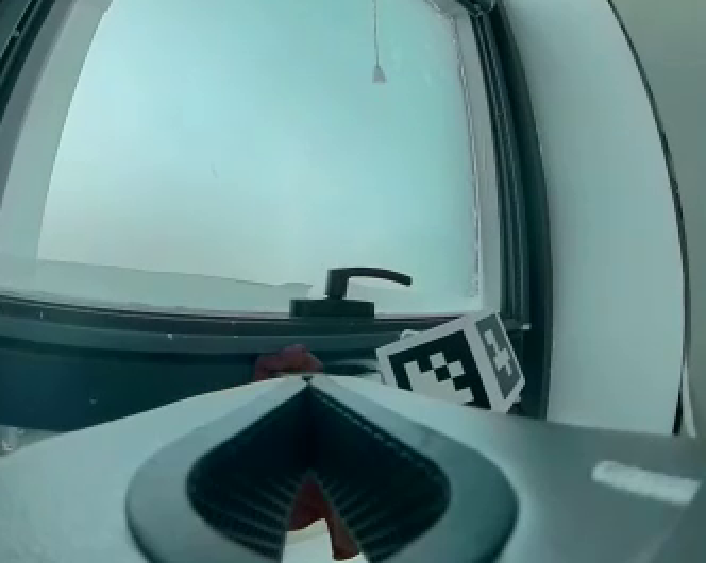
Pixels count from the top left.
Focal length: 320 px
Identify the one closer to the camera: the spot at (30, 385) or the spot at (558, 411).
Answer:
The spot at (30, 385).
How far does the camera sit from the spot at (54, 9)?
Answer:
About 16.8 centimeters.
Check whether the spot at (56, 183) lies at a greater depth than the spot at (24, 430). True or false?
Answer:
True.
Work out how far the spot at (62, 304) is from the camera's viewpoint.
Answer:
About 20.8 centimeters.
